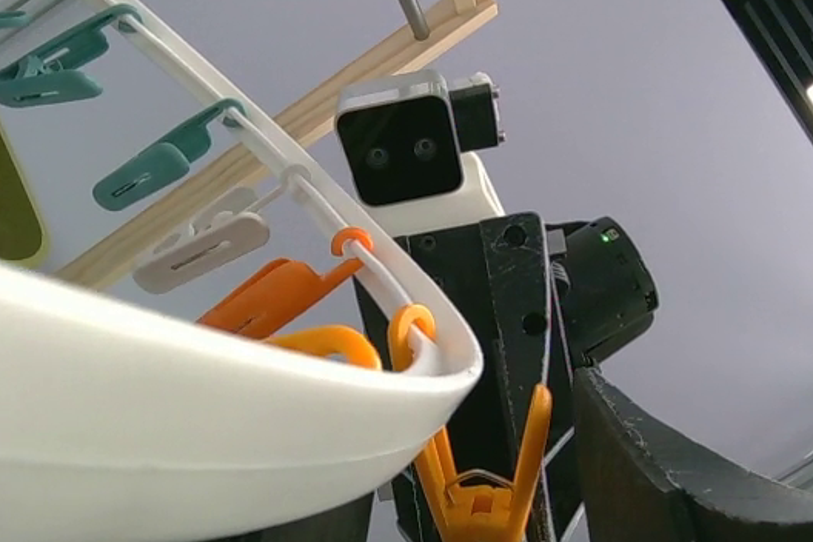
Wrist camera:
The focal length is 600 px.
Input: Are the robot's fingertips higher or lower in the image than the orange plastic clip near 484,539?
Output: higher
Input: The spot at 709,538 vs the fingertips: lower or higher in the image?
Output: lower
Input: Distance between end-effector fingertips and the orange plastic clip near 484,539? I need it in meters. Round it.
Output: 0.04 m
